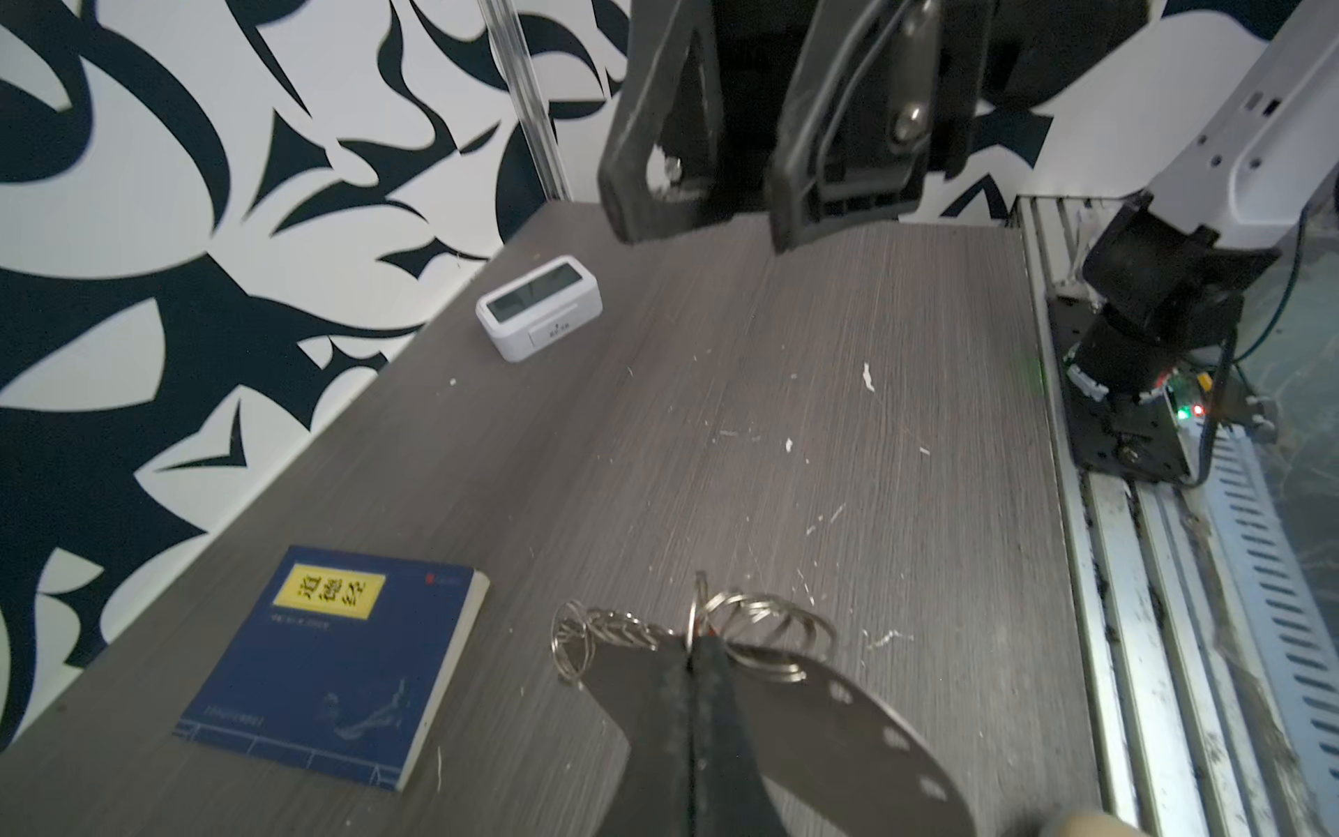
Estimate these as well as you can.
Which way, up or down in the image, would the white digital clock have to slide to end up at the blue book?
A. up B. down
B. down

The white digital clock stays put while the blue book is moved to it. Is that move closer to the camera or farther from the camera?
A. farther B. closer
A. farther

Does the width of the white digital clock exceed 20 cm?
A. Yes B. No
B. No

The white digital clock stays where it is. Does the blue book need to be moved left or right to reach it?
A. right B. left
A. right

